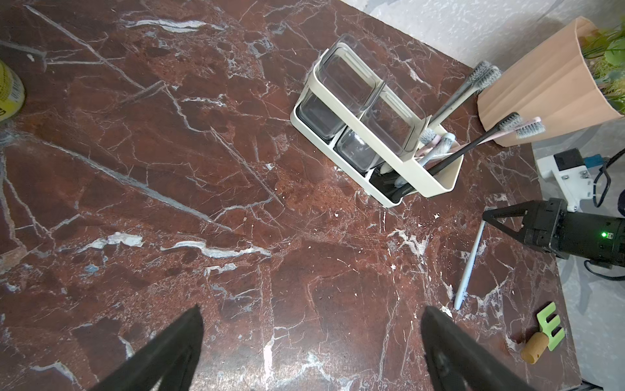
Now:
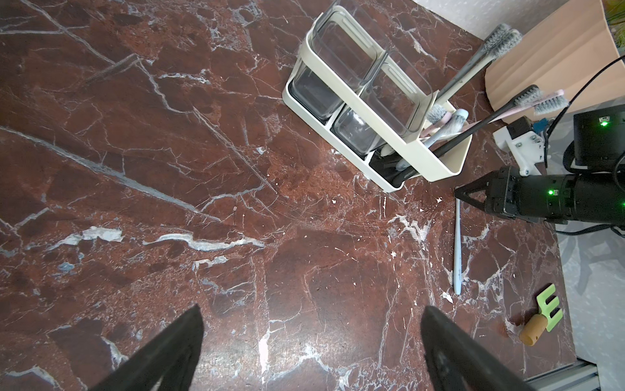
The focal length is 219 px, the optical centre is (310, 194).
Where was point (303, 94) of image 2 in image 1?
[309, 116]
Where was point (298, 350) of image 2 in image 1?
[301, 358]
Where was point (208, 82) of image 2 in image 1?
[224, 105]
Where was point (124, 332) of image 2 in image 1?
[139, 332]
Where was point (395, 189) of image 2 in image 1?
[393, 204]
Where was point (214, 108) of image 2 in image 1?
[228, 128]
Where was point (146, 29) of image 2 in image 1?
[173, 60]
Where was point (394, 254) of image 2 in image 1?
[393, 267]
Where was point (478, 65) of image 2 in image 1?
[464, 95]
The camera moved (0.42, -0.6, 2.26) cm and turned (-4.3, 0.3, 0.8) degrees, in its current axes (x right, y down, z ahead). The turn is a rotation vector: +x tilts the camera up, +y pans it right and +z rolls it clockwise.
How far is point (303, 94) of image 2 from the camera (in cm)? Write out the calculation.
Same point in image 1: (309, 116)
Lens distortion: small, but non-square pixels can throw off triangulation
Depth by eye ≈ 29.8 cm
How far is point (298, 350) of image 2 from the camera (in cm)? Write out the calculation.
Same point in image 1: (301, 358)
Lens distortion: small, but non-square pixels can throw off triangulation
Depth by eye ≈ 27.2 cm
